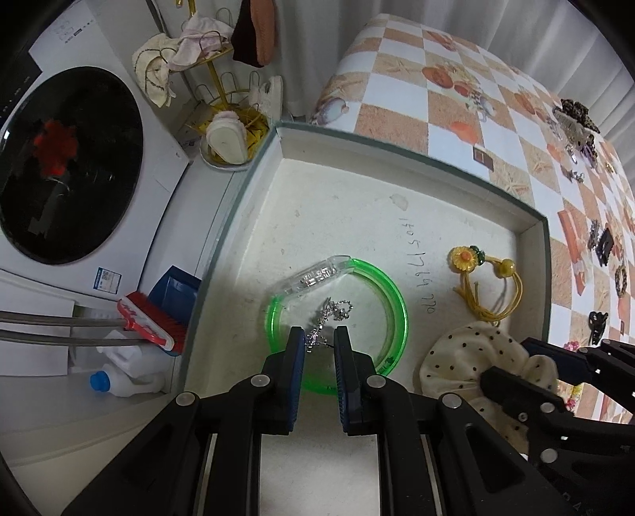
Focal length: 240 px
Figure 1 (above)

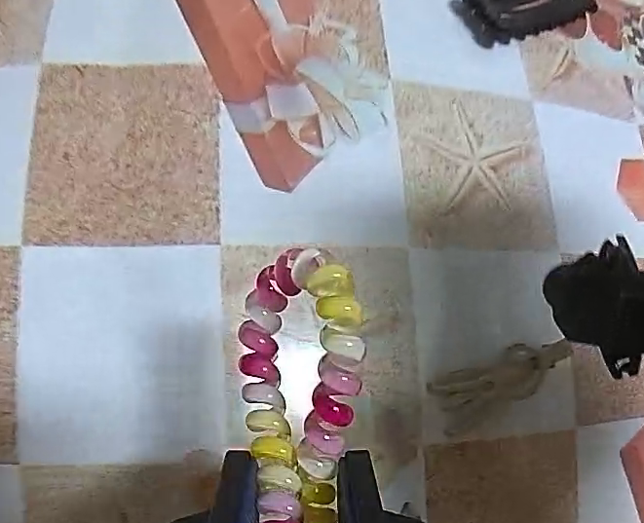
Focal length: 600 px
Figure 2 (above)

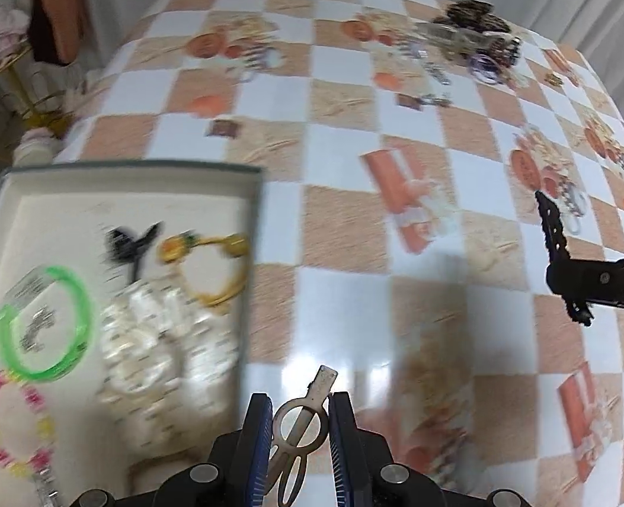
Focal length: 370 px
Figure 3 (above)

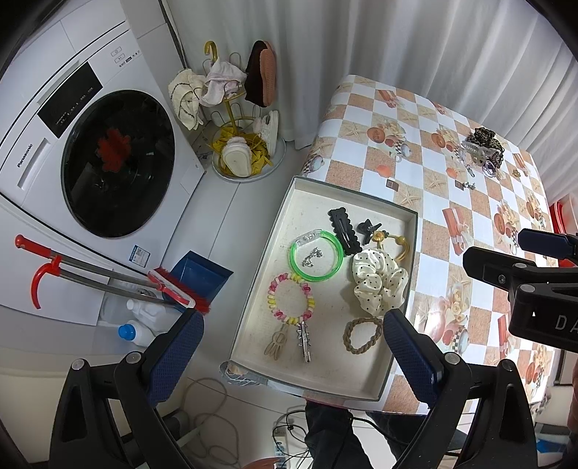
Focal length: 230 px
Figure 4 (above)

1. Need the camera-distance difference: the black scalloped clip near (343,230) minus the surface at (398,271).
Around 5.6 cm
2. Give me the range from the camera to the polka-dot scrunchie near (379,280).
Around 28.3 cm
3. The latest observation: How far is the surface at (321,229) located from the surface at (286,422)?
Around 81.5 cm
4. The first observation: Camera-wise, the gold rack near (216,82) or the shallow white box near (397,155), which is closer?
The shallow white box
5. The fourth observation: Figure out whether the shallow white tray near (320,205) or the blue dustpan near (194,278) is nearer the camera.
The shallow white tray
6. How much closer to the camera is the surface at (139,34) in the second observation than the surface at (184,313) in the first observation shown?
49.6 cm
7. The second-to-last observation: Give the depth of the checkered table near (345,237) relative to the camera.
Around 25.7 cm
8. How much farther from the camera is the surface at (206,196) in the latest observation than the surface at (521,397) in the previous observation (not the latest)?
84.1 cm
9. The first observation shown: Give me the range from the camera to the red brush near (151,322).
Around 53.5 cm
